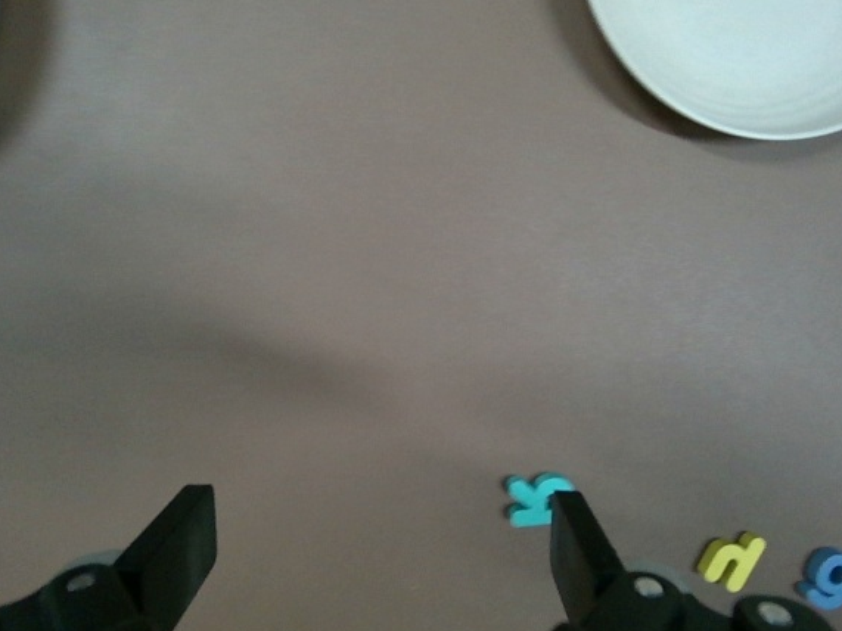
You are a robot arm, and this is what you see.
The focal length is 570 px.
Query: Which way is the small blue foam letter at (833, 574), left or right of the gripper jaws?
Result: right
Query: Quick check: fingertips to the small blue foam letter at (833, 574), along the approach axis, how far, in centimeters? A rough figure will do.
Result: around 15 cm
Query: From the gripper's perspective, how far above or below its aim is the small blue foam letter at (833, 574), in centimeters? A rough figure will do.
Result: 11 cm down
